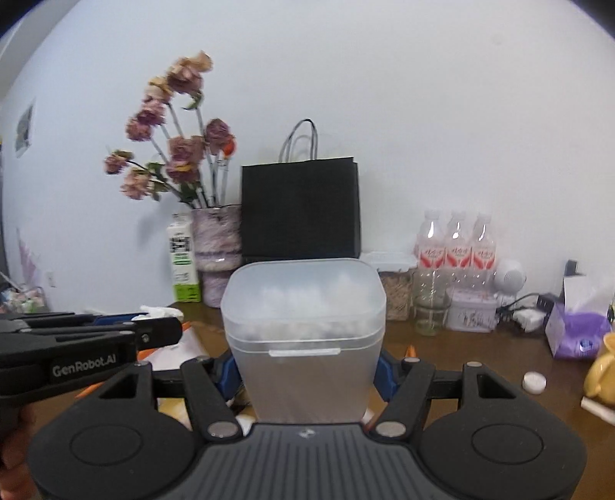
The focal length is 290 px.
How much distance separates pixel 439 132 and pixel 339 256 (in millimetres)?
367

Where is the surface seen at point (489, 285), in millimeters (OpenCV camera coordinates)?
(400, 18, 541)

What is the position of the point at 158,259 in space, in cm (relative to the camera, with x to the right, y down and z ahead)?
(-47.9, -5.9, 82.9)

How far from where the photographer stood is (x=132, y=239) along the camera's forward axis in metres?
0.845

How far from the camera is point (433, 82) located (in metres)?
0.498

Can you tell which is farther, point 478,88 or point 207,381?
point 478,88

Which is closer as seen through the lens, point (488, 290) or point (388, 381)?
point (388, 381)

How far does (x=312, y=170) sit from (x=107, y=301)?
100.1 cm

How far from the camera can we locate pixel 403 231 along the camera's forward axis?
0.616 meters

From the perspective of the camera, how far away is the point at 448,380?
0.275ft

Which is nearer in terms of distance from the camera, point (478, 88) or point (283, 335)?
point (283, 335)

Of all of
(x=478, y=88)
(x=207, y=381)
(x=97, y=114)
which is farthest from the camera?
(x=97, y=114)

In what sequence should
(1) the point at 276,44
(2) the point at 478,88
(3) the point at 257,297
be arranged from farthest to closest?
(1) the point at 276,44, (2) the point at 478,88, (3) the point at 257,297

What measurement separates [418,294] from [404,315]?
0.055 metres

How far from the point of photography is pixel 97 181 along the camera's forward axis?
33.04 inches

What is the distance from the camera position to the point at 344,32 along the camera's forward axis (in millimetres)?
508

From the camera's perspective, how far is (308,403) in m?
0.111

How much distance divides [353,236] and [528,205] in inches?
17.43

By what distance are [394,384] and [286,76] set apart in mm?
731

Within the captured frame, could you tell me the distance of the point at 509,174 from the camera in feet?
1.661

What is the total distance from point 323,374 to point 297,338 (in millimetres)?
19

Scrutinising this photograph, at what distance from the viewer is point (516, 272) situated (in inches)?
19.85

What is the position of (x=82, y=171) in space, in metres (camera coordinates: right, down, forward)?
(-0.949, -0.447, 0.856)
